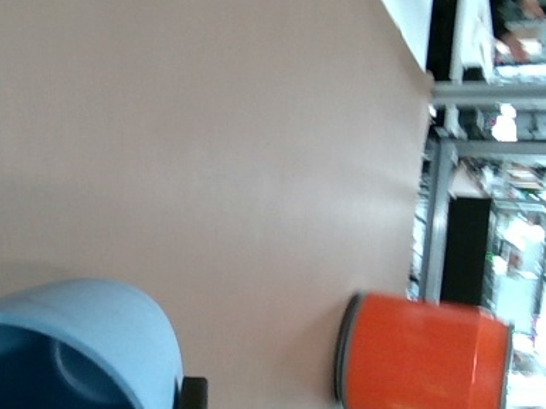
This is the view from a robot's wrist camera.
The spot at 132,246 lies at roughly 302 millimeters from the camera.
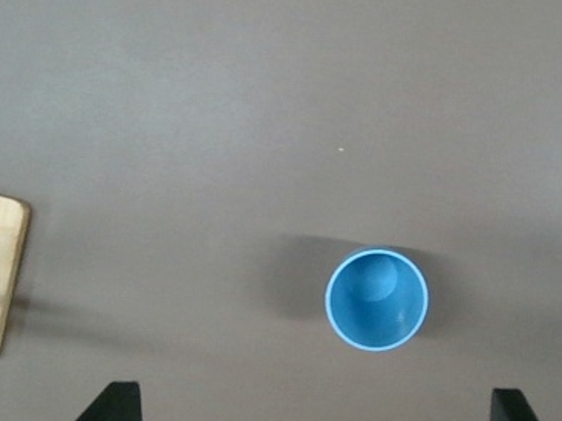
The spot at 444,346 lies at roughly 555 millimeters from the camera.
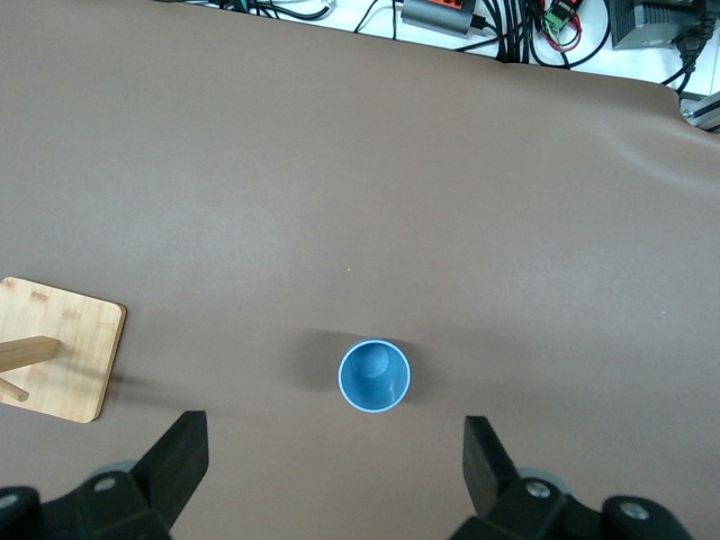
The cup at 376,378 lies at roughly 568 millimeters from the camera.
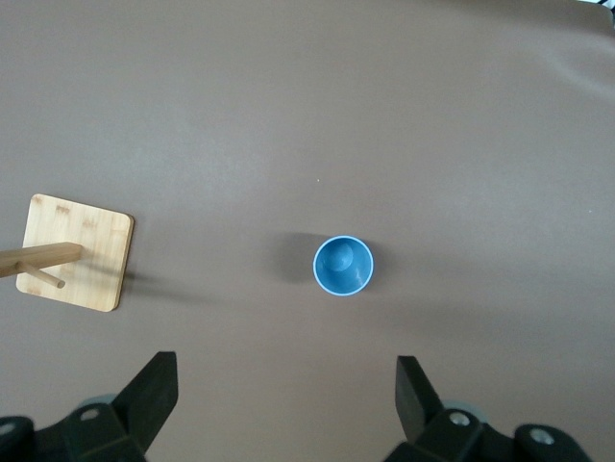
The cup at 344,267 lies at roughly 587 millimeters from the camera.
